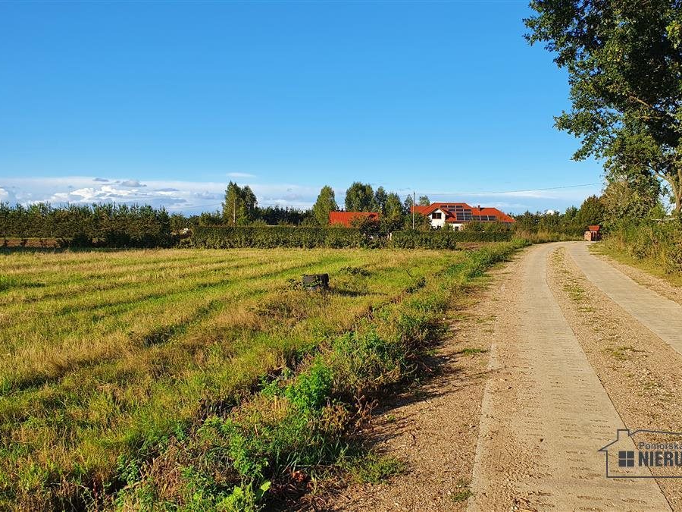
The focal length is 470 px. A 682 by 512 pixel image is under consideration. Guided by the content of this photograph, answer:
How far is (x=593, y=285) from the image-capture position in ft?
49.9

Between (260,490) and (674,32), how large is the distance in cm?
1489

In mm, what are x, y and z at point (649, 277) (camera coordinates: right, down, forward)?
(10789, 771, 16869)

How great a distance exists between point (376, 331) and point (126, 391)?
3.90 meters

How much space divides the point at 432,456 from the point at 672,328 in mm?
7058

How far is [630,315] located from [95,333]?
10738 mm

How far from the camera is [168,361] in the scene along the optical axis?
7.00m

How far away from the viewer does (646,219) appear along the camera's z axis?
87.5ft

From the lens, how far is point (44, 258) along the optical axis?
84.4 feet

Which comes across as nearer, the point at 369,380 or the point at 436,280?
the point at 369,380

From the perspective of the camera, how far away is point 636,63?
18240mm

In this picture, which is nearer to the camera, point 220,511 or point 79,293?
point 220,511

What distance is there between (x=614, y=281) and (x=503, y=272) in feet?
15.3

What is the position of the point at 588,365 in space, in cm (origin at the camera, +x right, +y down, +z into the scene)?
(333, 148, 648)

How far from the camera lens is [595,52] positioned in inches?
695

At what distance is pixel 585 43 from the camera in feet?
59.8

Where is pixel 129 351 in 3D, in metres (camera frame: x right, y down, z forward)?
(-3.41, 1.54, 7.56)

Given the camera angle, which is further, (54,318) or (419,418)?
(54,318)

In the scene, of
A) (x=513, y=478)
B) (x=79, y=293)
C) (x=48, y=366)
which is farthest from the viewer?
(x=79, y=293)

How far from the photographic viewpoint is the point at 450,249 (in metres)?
39.9

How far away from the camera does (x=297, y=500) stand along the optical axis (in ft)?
11.3

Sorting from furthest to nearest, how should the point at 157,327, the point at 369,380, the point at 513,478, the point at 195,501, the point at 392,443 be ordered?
the point at 157,327 → the point at 369,380 → the point at 392,443 → the point at 513,478 → the point at 195,501

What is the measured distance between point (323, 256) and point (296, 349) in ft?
76.3
